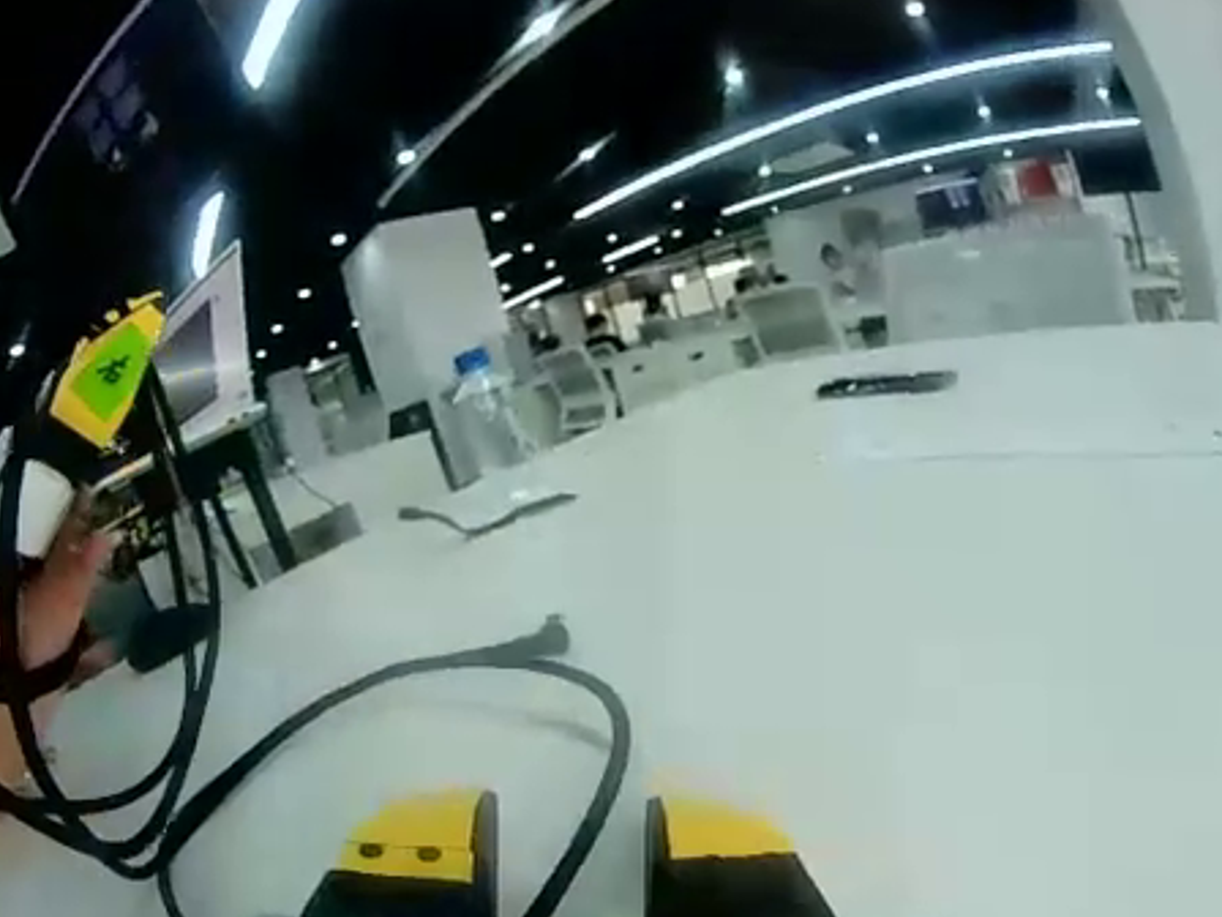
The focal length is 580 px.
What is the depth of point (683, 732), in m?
0.160
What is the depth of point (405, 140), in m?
3.263
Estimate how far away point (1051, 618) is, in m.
0.138
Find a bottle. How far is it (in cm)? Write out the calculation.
Location: (484, 399)
Edges: (466, 354), (509, 469)
Span in pixels = √((509 - 466)² + (469 - 354)²) = 123 px
True span ≈ 11.7 cm
Distance = focal length · true span / span in pixels = 580 · 11.7 / 123 = 55.2 cm
